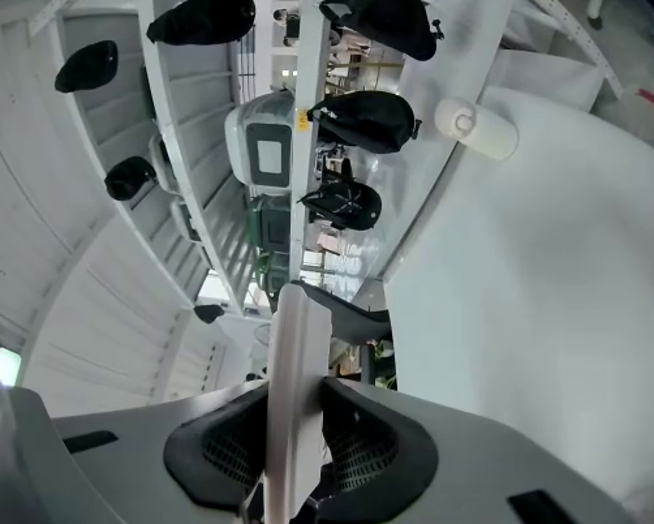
Query: What's the depth to the point at 438,306?
(a) 1.224 meters (b) 0.409 meters (c) 0.708 meters (d) 0.237 meters
Result: b
Query: Can you tell how far the point at 167,318 is from the camera?
(a) 3.807 meters (b) 2.248 meters (c) 1.327 meters (d) 6.449 meters
Result: b
Query: Work out how far the point at 438,306 is from the point at 239,313.
(a) 4.002 meters (b) 1.978 meters (c) 1.390 meters (d) 2.813 meters
Result: c
